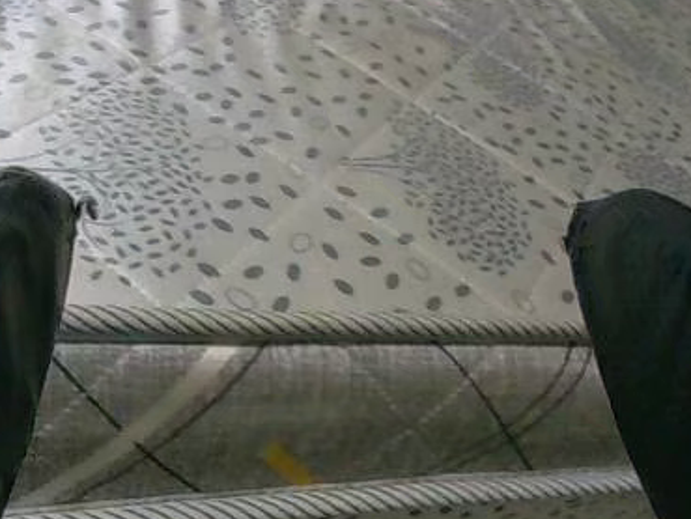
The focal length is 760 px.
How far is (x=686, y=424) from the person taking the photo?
8.2 centimetres

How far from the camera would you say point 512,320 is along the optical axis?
0.312 metres

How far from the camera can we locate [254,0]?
0.412 metres

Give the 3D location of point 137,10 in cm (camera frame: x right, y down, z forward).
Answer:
(-10.5, -12.6, 36.5)

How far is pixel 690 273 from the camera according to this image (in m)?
0.080

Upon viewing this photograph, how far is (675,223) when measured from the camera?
0.289 feet

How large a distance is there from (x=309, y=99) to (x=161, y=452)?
18.6 centimetres

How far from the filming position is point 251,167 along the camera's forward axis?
1.046ft

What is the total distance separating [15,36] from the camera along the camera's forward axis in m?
0.319

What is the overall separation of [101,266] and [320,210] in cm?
9.9

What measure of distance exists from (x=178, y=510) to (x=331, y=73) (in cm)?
22.6

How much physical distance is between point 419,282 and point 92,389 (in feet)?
0.445

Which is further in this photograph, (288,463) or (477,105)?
(477,105)

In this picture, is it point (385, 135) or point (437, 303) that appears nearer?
point (437, 303)

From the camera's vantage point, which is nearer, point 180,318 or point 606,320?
point 606,320

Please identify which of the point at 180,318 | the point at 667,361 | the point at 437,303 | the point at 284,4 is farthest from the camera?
the point at 284,4

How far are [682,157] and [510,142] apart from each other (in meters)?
0.131

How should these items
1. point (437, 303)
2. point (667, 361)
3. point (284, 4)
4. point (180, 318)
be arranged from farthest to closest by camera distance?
point (284, 4)
point (437, 303)
point (180, 318)
point (667, 361)

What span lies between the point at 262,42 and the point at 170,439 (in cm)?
21.8

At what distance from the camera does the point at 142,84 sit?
329 mm

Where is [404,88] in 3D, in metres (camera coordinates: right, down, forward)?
(0.031, -0.092, 0.408)

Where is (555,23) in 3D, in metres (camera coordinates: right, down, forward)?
(0.150, -0.170, 0.548)

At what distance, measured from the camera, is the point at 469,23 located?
1.621ft
